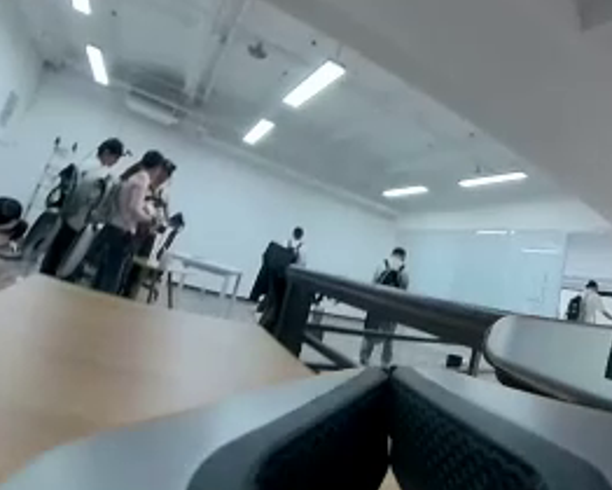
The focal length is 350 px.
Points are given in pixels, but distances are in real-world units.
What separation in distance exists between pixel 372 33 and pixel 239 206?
5.090 m

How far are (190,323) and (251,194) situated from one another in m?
5.447

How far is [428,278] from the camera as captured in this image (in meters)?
5.887

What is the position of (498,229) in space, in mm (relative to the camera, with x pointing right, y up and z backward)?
(3210, 200, -5345)

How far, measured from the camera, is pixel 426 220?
19.850 feet

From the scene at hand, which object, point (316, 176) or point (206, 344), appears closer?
point (206, 344)

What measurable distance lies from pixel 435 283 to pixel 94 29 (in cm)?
683.0

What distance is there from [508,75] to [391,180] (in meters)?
4.076

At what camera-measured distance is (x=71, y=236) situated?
2.852m

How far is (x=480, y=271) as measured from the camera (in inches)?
211.48

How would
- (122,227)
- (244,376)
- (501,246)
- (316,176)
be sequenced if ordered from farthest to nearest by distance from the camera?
(316,176) > (501,246) > (122,227) > (244,376)

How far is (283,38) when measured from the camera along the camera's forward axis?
3.954 metres

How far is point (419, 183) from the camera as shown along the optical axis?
5999 mm

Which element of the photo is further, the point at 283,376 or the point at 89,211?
the point at 89,211

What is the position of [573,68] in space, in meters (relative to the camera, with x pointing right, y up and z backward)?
(2.379, 1.587, -2.351)

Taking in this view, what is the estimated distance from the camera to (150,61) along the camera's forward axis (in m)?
5.302

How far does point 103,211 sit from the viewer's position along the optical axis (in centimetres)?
271.2

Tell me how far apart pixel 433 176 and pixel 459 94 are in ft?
14.351

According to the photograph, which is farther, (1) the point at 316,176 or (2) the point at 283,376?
(1) the point at 316,176

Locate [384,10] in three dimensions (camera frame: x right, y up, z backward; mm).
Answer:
(369, 1242, -1588)

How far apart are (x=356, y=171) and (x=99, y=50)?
4.451m

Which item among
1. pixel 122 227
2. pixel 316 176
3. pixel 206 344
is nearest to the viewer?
pixel 206 344

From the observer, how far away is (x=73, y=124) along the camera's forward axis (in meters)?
5.661
